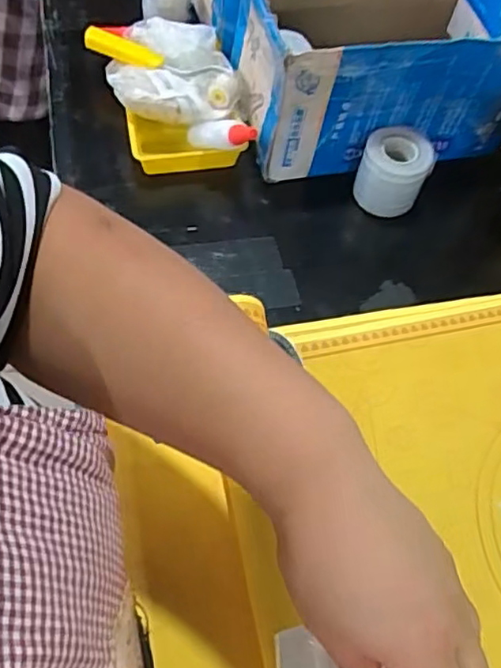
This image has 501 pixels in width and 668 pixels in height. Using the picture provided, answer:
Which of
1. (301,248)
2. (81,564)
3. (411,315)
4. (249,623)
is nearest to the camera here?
(81,564)

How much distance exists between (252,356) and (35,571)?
134 millimetres

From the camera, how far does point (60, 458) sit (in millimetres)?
235

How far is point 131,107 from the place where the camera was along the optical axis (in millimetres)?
638

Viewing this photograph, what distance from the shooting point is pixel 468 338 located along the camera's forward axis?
574 millimetres

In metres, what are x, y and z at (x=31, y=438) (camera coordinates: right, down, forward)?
(-0.081, 0.039, 0.224)

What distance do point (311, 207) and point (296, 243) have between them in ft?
0.139

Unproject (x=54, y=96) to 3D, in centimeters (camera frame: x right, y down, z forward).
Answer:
(-22.0, -26.5, 70.3)

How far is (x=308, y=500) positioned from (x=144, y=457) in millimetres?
243

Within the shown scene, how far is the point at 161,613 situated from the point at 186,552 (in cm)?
4.6

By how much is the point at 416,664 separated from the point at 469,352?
0.356m

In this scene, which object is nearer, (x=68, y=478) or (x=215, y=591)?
(x=68, y=478)

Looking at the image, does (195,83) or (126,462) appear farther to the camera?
(195,83)

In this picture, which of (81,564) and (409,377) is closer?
(81,564)

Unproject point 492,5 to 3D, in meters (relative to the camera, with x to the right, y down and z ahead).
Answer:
(0.250, -0.338, 0.663)

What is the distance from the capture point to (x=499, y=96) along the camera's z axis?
2.049 ft

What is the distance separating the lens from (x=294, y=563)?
0.883 feet

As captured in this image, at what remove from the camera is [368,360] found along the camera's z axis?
55.6cm

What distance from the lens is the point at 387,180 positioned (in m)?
0.621

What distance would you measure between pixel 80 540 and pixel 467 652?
0.183 m

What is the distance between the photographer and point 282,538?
27.1 centimetres

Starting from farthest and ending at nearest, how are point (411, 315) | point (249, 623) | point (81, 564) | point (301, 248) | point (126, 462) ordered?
point (301, 248) → point (411, 315) → point (126, 462) → point (249, 623) → point (81, 564)

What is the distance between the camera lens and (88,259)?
0.305 m
